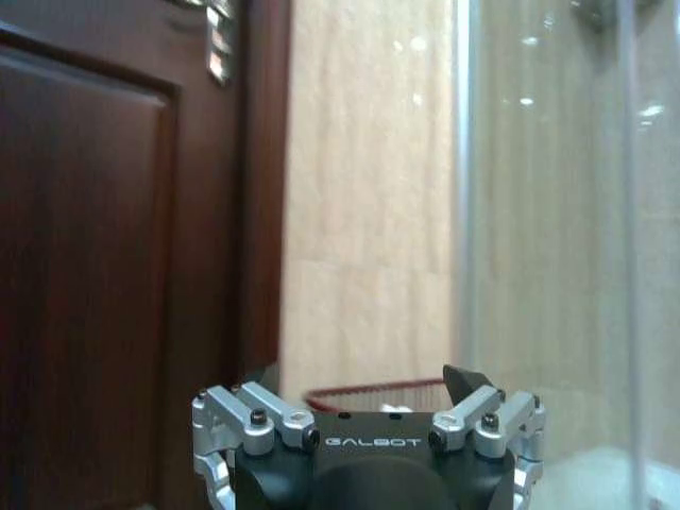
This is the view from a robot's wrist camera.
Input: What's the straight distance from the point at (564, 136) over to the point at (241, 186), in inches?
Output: 43.0
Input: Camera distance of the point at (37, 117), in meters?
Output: 0.559
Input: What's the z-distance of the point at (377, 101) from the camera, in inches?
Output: 30.8
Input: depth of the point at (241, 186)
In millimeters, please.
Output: 695
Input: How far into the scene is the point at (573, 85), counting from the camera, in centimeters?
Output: 121.2
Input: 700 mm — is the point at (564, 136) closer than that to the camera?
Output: No
